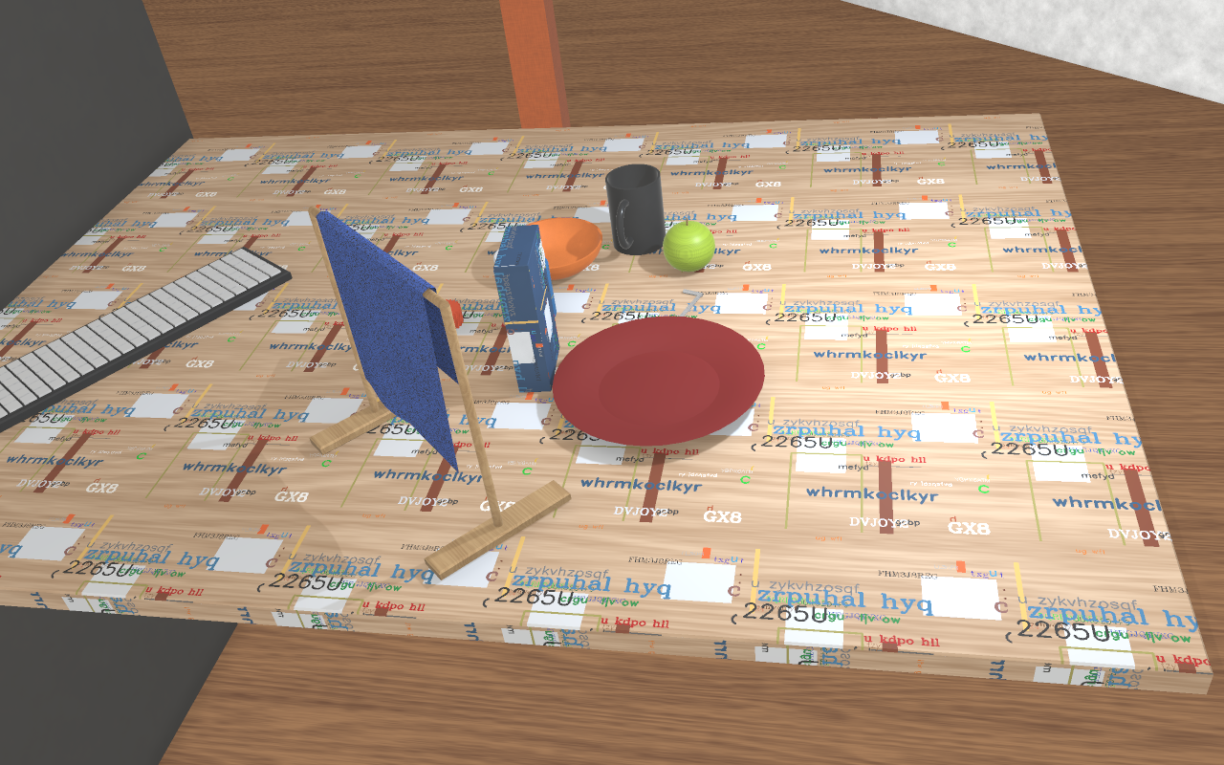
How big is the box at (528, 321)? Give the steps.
Physical span ≈ 19.5 cm
Edge pixels: (512, 226), (541, 391)
Apparent span = √((541 − 512)² + (391 − 226)²) = 168 px
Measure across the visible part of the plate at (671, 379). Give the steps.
Physical span ≈ 24.3 cm
Edge pixels: (553, 387), (764, 374)
Apparent span = √((764 − 553)² + (387 − 374)²) = 211 px
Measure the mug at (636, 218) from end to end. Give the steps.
Physical span ≈ 12.7 cm
Edge pixels: (631, 165), (640, 254)
Apparent span = √((640 − 631)² + (254 − 165)²) = 89 px
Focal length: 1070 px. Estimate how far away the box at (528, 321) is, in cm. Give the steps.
Distance = focal length × physical span ÷ apparent span = 1070 × 19.5 ÷ 168 = 124.2 cm
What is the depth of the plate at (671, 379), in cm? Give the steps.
Distance = focal length × physical span ÷ apparent span = 1070 × 24.3 ÷ 211 = 123.2 cm
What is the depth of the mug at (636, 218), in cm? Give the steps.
Distance = focal length × physical span ÷ apparent span = 1070 × 12.7 ÷ 89 = 152.7 cm
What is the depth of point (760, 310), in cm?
135.9
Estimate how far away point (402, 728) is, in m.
1.971
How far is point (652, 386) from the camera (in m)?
1.252
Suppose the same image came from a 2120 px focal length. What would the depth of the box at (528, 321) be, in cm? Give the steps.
Distance = focal length × physical span ÷ apparent span = 2120 × 19.5 ÷ 168 = 246.1 cm
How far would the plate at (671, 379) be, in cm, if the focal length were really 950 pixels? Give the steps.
Distance = focal length × physical span ÷ apparent span = 950 × 24.3 ÷ 211 = 109.4 cm
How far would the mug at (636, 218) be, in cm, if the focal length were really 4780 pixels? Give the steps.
Distance = focal length × physical span ÷ apparent span = 4780 × 12.7 ÷ 89 = 682.1 cm
